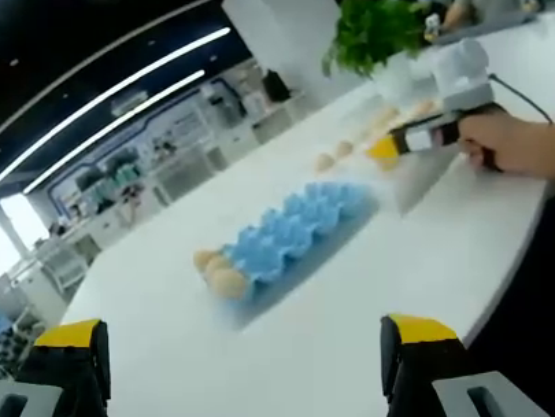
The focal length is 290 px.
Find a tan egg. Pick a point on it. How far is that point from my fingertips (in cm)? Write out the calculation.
Where the fingertips would meet: pixel (234, 298), depth ≈ 12.4 cm
Tan egg: pixel (228, 281), depth ≈ 31.8 cm
Forward = object depth - fingertip depth = 31.8 - 12.4 = 19.4 cm
Right of the fingertips ≈ -1.1 cm
Down from the fingertips ≈ 5.8 cm
Total distance = √(forward² + right² + down²) = √(19.4² + (-1.1)² + 5.8²) = 20.3 cm
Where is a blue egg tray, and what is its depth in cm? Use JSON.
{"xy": [291, 233], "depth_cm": 36.7}
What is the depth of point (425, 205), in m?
0.302
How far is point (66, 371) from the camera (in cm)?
6.4
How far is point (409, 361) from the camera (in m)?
0.066
